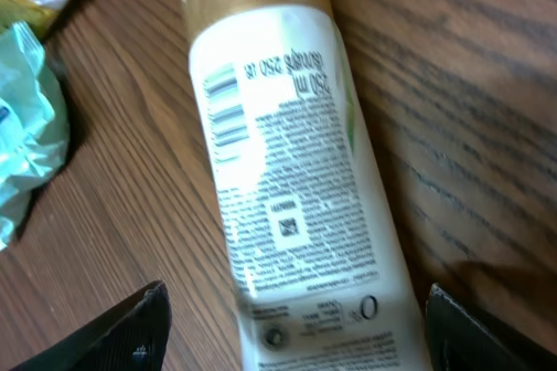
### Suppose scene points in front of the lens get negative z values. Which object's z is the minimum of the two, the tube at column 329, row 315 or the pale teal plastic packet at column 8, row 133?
the pale teal plastic packet

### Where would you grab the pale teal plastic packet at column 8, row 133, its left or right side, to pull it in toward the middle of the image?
right

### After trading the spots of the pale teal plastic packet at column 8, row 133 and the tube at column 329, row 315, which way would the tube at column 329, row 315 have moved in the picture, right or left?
left

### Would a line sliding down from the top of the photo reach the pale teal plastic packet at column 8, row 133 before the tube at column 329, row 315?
yes

